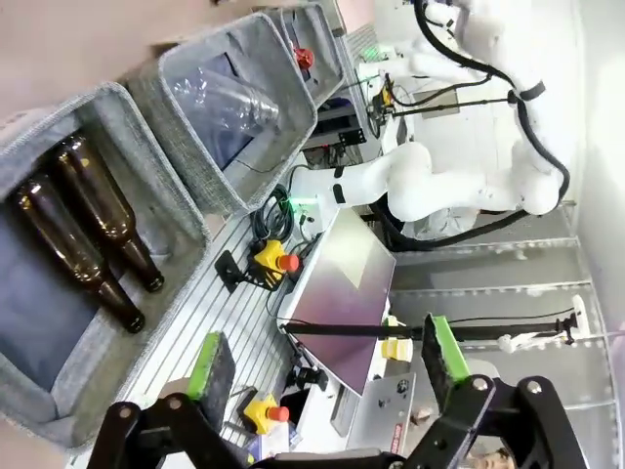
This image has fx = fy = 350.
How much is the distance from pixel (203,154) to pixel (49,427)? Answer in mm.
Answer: Roughly 323 mm.
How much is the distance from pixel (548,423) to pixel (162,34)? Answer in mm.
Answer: Roughly 565 mm.
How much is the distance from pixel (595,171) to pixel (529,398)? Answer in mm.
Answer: Roughly 3538 mm.
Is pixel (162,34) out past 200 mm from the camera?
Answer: Yes.
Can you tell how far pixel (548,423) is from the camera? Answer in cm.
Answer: Roughly 7.3 cm.
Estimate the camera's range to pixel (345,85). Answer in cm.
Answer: Roughly 185.1 cm.
